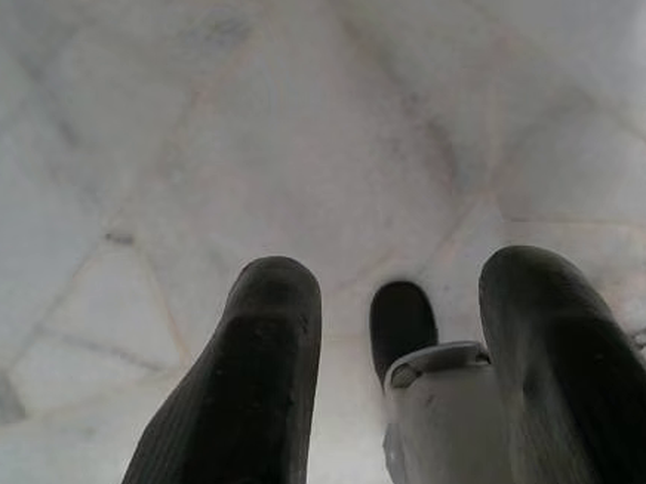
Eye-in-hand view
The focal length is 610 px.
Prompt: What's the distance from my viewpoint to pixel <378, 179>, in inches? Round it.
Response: Somewhere near 26 inches.

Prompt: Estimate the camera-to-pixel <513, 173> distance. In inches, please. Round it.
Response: Roughly 25 inches from the viewpoint.

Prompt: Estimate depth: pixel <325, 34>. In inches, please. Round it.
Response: 27 inches.

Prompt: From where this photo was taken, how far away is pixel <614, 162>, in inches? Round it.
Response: Its depth is about 25 inches.

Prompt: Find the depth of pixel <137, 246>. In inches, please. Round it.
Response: I'd say 27 inches.

